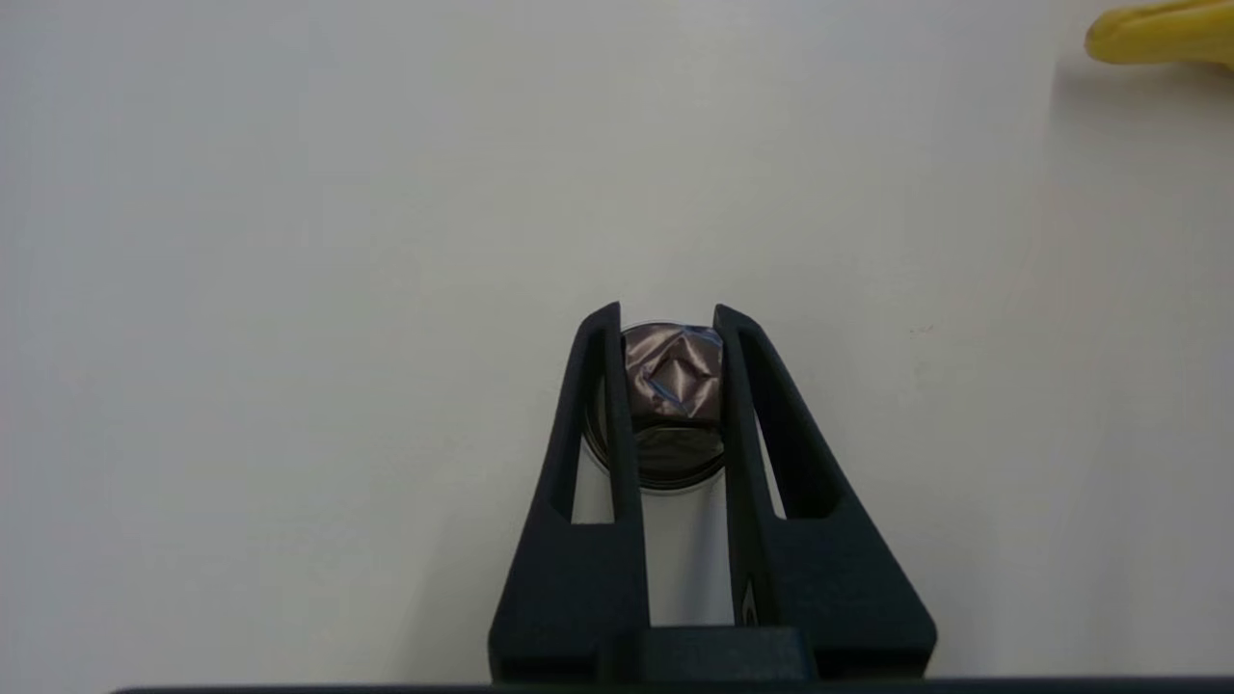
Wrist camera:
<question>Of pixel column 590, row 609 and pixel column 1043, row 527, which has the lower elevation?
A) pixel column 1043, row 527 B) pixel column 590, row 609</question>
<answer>A) pixel column 1043, row 527</answer>
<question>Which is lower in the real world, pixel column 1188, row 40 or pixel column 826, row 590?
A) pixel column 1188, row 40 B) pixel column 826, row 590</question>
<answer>A) pixel column 1188, row 40</answer>
